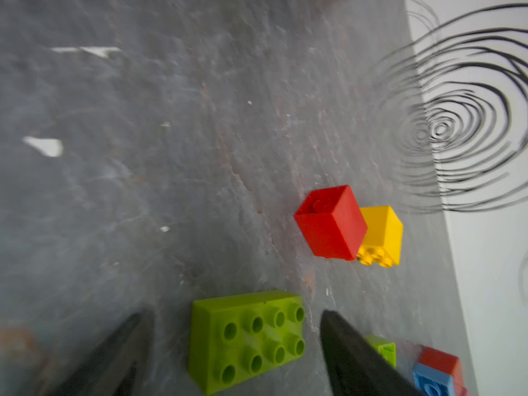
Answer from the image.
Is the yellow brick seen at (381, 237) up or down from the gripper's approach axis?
Go down.
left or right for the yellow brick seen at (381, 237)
Right, that's it.
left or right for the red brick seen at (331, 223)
Right, that's it.
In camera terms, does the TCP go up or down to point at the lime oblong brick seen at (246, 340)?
It's down.
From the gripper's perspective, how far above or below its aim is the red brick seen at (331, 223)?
A correction of 0.8 cm up.
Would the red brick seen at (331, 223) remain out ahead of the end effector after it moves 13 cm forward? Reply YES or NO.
NO
